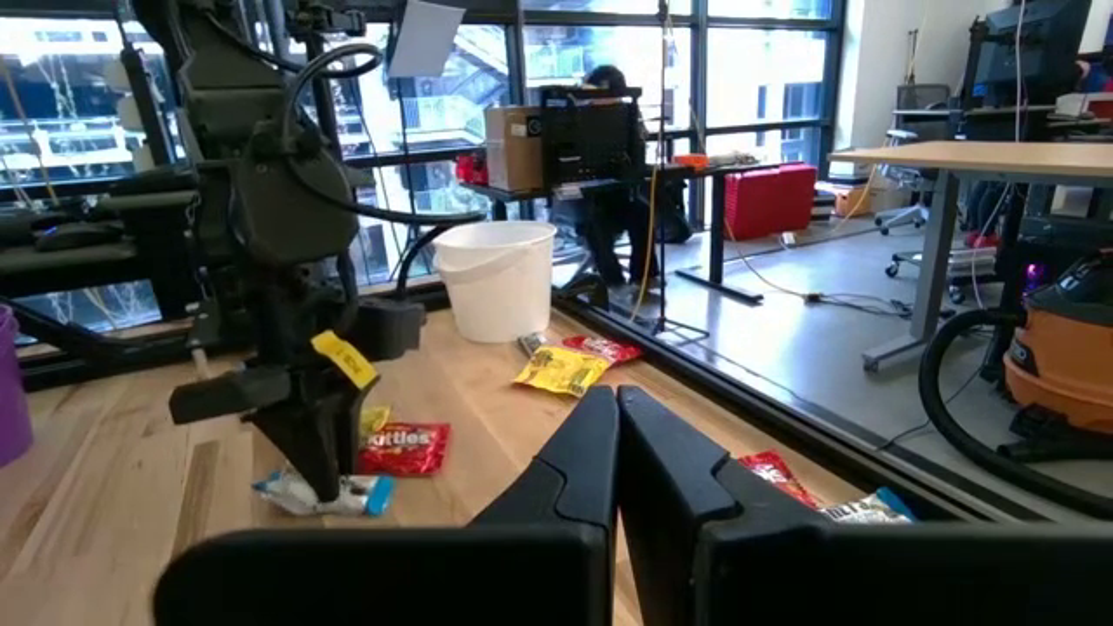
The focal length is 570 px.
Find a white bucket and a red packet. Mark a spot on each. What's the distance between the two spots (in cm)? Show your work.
White bucket: at (493, 261), depth: about 60.0 cm
Red packet: at (619, 353), depth: about 57.5 cm
Difference across the image: about 16.3 cm
Depth difference = 60.0 - 57.5 = 2.5 cm
Straight-line distance = sqrt(difference across the image^2 + depth difference^2) = sqrt(16.3^2 + 2.5^2) = 16.5 cm
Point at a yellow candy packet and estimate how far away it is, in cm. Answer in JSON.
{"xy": [562, 371], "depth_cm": 54.2}
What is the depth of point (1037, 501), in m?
1.572
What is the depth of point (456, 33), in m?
3.186
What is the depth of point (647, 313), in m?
3.106
